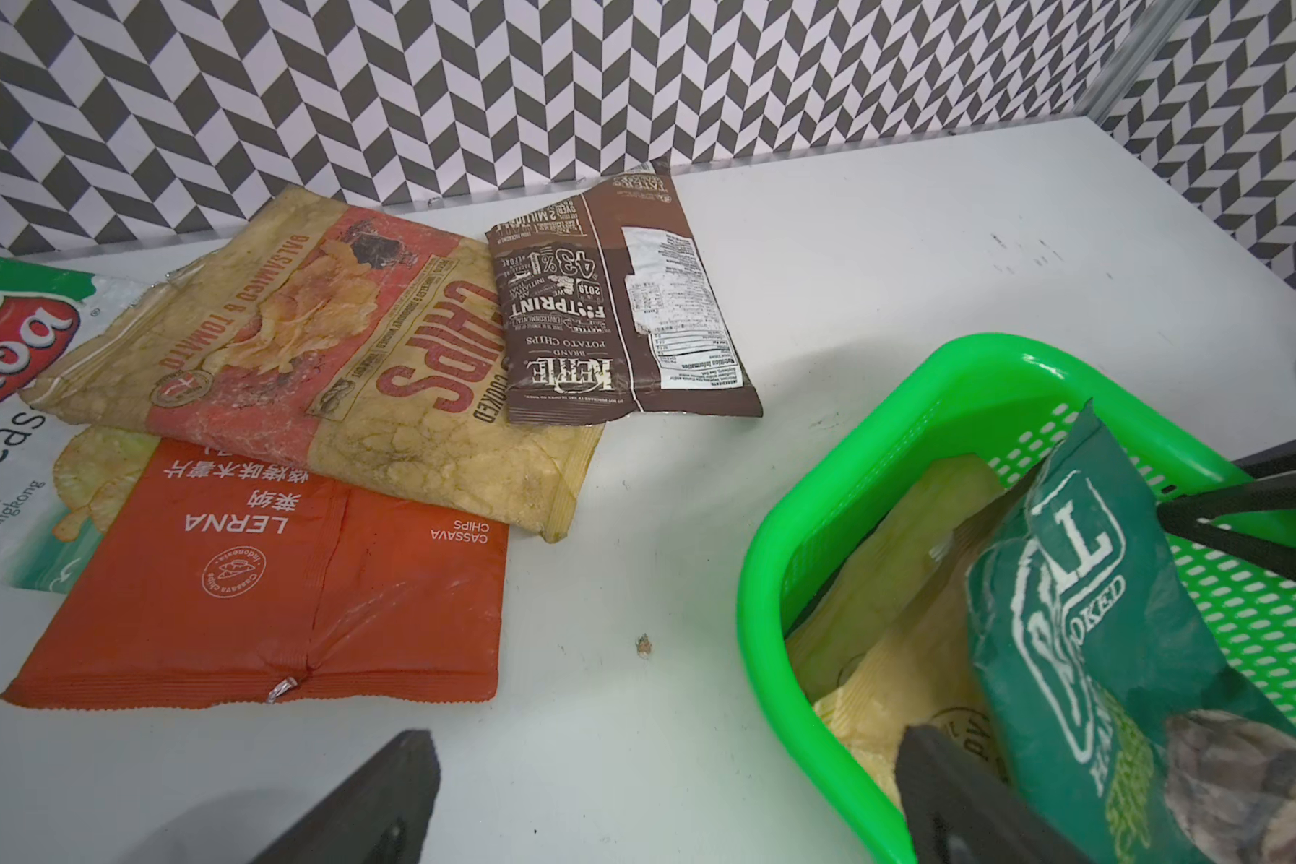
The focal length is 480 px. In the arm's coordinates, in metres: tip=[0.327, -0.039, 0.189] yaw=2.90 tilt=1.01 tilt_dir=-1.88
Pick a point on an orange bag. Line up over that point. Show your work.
Orange bag: at (269, 600)
Spot straight below the gripper: (605, 753)
Offset right in the picture: about -0.163 m
Offset up in the picture: about 0.060 m
Picture right, in the arm's axes = (cos(yaw), sin(yaw)) = (cos(2.90), sin(2.90)) = (-0.971, 0.239)
Picture up, in the arm's axes = (-sin(yaw), cos(yaw)) = (-0.239, -0.971)
Move = offset right * picture right + offset up * picture up = -0.163 * (-0.971, 0.239) + 0.060 * (-0.239, -0.971) = (0.144, -0.097) m
New position = tip + move = (0.327, -0.039) + (0.144, -0.097) = (0.471, -0.136) m
Length of the move = sqrt(0.144^2 + (-0.097)^2) = 0.174 m
Lined up to begin with (within 0.02 m)? 0.174 >= 0.02, so no
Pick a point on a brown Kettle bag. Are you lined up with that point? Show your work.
Brown Kettle bag: at (623, 315)
Spot straight below the gripper: (605, 753)
Offset right in the picture: about 0.004 m
Offset up in the picture: about 0.242 m
Picture right, in the arm's axes = (cos(yaw), sin(yaw)) = (cos(2.90), sin(2.90)) = (-0.971, 0.239)
Picture up, in the arm's axes = (-sin(yaw), cos(yaw)) = (-0.239, -0.971)
Move = offset right * picture right + offset up * picture up = 0.004 * (-0.971, 0.239) + 0.242 * (-0.239, -0.971) = (-0.062, -0.234) m
New position = tip + move = (0.327, -0.039) + (-0.062, -0.234) = (0.265, -0.273) m
Length of the move = sqrt((-0.062)^2 + (-0.234)^2) = 0.242 m
Lined up (within 0.02 m)? 0.242 >= 0.02, so no
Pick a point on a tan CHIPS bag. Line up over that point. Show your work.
Tan CHIPS bag: at (329, 360)
Spot straight below the gripper: (605, 753)
Offset right in the picture: about -0.167 m
Offset up in the picture: about 0.186 m
Picture right, in the arm's axes = (cos(yaw), sin(yaw)) = (cos(2.90), sin(2.90)) = (-0.971, 0.239)
Picture up, in the arm's axes = (-sin(yaw), cos(yaw)) = (-0.239, -0.971)
Move = offset right * picture right + offset up * picture up = -0.167 * (-0.971, 0.239) + 0.186 * (-0.239, -0.971) = (0.118, -0.221) m
New position = tip + move = (0.327, -0.039) + (0.118, -0.221) = (0.445, -0.260) m
Length of the move = sqrt(0.118^2 + (-0.221)^2) = 0.251 m
Lined up to begin with (within 0.02 m)? 0.251 >= 0.02, so no
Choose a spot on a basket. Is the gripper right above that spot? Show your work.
Basket: at (809, 510)
Spot straight below the gripper: (605, 753)
Offset right in the picture: about 0.084 m
Offset up in the picture: about 0.087 m
Picture right, in the arm's axes = (cos(yaw), sin(yaw)) = (cos(2.90), sin(2.90)) = (-0.971, 0.239)
Picture up, in the arm's axes = (-sin(yaw), cos(yaw)) = (-0.239, -0.971)
Move = offset right * picture right + offset up * picture up = 0.084 * (-0.971, 0.239) + 0.087 * (-0.239, -0.971) = (-0.102, -0.064) m
New position = tip + move = (0.327, -0.039) + (-0.102, -0.064) = (0.225, -0.103) m
Length of the move = sqrt((-0.102)^2 + (-0.064)^2) = 0.120 m
Lined up (within 0.02 m)? 0.120 >= 0.02, so no
